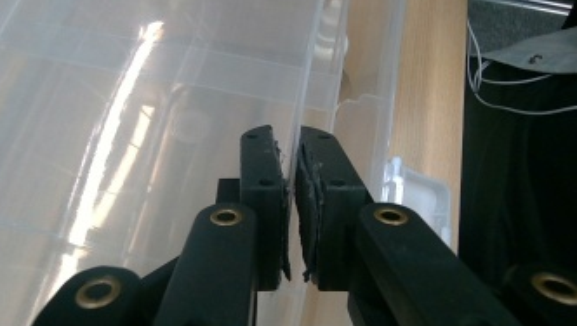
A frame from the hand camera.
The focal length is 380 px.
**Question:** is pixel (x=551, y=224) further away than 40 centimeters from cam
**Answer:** no

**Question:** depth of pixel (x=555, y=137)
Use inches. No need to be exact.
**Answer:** Roughly 12 inches from the viewpoint.

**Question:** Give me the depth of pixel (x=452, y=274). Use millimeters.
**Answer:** Roughly 61 millimeters.

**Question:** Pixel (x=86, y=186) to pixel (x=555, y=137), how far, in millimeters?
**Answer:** It's about 325 millimeters.

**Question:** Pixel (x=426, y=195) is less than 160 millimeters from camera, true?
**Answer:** no

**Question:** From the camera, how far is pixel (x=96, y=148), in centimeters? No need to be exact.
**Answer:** Pixel (x=96, y=148) sits about 21 centimeters away.

